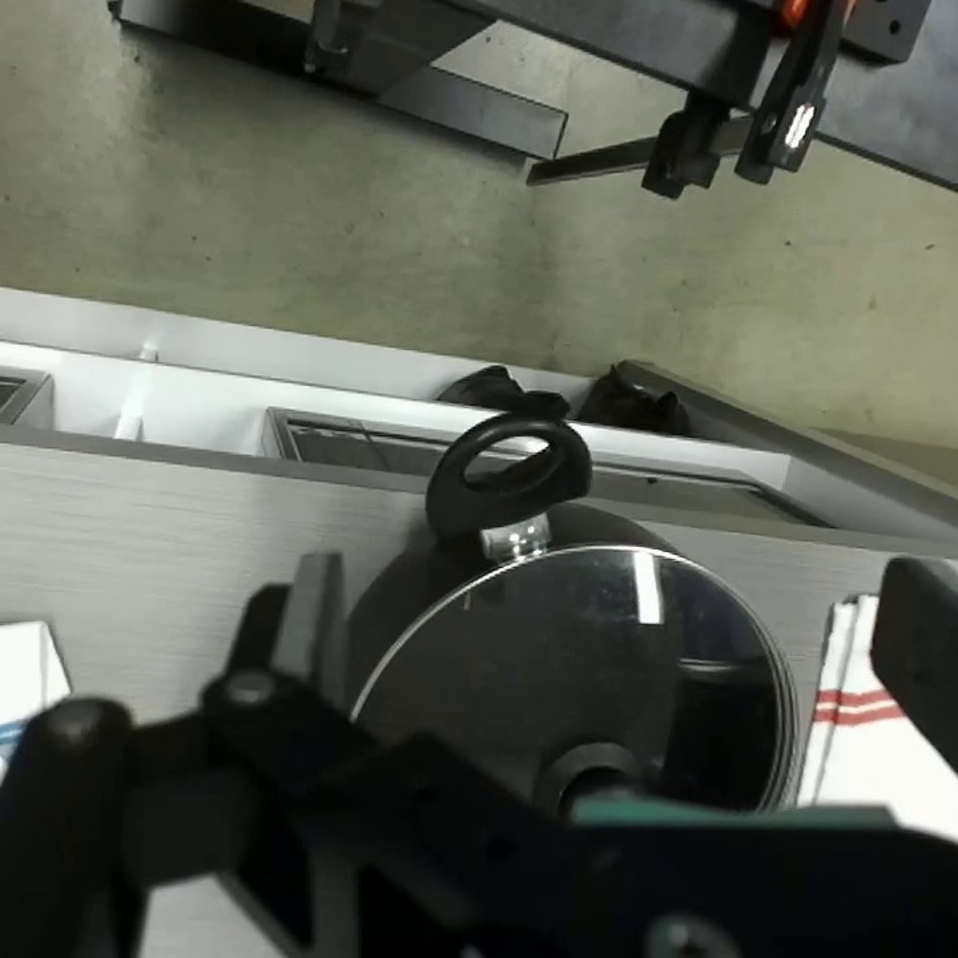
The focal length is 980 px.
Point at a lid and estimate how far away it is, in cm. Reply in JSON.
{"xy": [596, 643], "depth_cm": 53.8}
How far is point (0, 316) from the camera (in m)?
1.277
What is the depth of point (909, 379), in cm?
185.1
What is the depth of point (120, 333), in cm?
132.6
